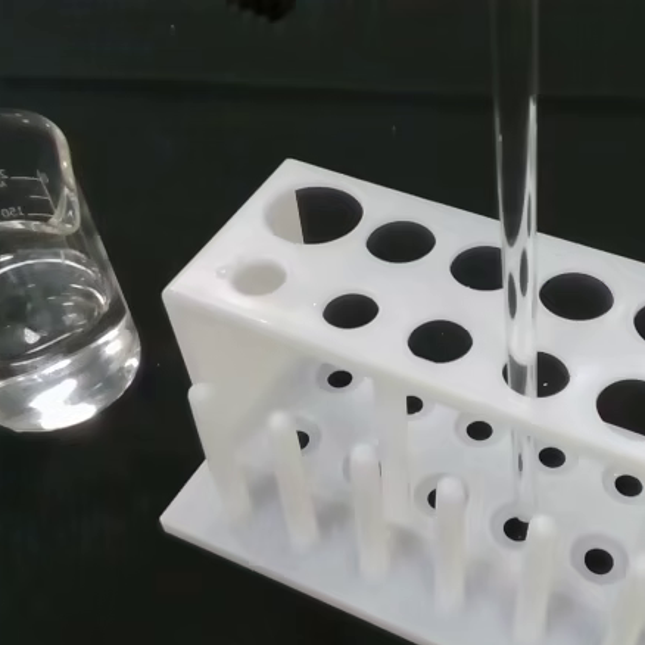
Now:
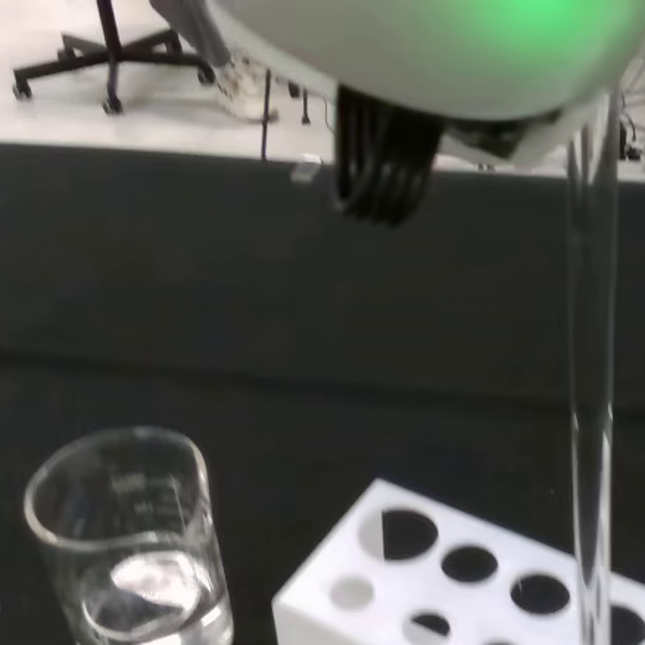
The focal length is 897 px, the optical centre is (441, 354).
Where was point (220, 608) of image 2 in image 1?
[120, 327]
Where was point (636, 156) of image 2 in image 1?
out of view
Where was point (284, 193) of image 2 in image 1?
out of view
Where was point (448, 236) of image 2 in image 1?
out of view
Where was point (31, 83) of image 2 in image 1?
out of view
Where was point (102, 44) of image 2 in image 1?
out of view
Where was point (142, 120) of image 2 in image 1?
out of view
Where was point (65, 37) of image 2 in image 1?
out of view
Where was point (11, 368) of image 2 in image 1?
out of view
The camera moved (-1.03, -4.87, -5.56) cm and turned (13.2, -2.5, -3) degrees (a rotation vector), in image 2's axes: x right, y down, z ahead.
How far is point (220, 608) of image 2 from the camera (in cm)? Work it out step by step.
Same point in image 1: (120, 327)
Lens distortion: small
Corrected for the turn = (120, 327) rotated by (-13.2, 2.5, 3) degrees = (155, 519)
Parallax in y = 519 - 608 = -89 px
Pixels from centre = 519 - 354 = 165 px
Depth = (focal length × move down - pixels from centre × move ahead) / parallax = (897 × (-4.87) - 165 × (-5.56)) / (-89) = (-4368.39 - (-917.4)) / (-89) = -3450.99 / (-89) = 38.8 cm
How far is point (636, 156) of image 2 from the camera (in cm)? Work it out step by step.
Same point in image 1: out of view, so can't triangulate
Estimated depth ≈ 259.0 cm
